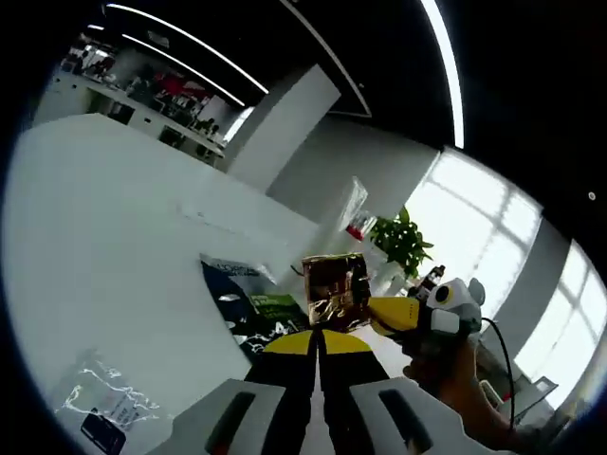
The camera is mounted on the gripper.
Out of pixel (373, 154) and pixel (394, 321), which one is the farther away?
Pixel (373, 154).
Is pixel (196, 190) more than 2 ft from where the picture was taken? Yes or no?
No.
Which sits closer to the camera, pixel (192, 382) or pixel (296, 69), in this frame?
Pixel (192, 382).
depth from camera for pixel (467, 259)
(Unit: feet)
5.9 ft.
